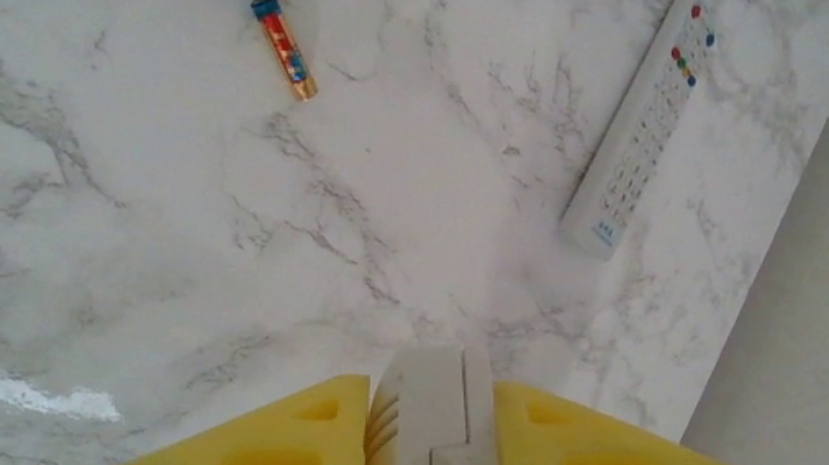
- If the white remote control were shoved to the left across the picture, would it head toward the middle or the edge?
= the middle
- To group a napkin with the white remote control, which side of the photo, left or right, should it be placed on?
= right
